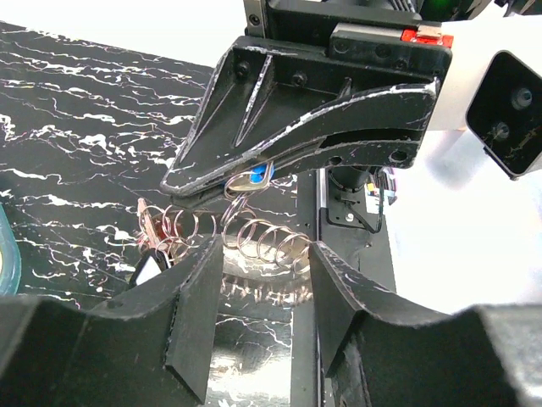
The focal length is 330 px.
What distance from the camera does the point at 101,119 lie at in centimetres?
57.2

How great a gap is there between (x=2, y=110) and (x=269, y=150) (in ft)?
2.004

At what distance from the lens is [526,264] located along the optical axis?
0.588 metres

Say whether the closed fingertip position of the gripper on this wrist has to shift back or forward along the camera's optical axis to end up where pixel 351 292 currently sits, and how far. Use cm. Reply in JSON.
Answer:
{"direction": "back", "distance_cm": 6.3}

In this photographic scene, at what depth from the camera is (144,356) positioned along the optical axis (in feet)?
0.190

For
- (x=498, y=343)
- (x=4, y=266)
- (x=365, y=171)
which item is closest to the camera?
(x=498, y=343)

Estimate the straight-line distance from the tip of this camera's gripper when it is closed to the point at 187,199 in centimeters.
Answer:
4.3

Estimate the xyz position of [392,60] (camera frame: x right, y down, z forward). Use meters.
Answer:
(0.051, -0.061, 0.138)

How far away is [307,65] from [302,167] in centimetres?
4.7

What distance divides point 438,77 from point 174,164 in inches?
4.66

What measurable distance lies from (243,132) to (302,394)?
372mm

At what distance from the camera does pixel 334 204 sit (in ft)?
1.830

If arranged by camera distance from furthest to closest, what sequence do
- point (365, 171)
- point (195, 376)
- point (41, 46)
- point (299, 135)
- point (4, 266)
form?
1. point (41, 46)
2. point (365, 171)
3. point (4, 266)
4. point (299, 135)
5. point (195, 376)

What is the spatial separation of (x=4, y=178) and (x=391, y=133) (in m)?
0.550

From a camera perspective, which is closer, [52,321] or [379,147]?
[52,321]

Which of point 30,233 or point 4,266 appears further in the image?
point 30,233

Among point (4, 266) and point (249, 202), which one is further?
point (249, 202)

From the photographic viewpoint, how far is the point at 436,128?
0.174m

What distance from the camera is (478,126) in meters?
0.161

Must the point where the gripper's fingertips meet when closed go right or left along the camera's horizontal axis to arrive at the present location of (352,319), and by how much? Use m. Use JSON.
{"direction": "right", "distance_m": 0.019}

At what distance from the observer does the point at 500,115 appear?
149 millimetres

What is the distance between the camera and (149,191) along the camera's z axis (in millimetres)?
513

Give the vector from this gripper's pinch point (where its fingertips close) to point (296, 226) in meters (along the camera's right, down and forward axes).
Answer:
(0.042, 0.014, 0.392)

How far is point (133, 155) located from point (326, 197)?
13.02 inches

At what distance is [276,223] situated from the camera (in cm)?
52.8

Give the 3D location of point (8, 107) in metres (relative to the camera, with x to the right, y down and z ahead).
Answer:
(-0.441, -0.166, 0.547)

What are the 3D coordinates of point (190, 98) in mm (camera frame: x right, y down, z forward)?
(-160, -210, 643)
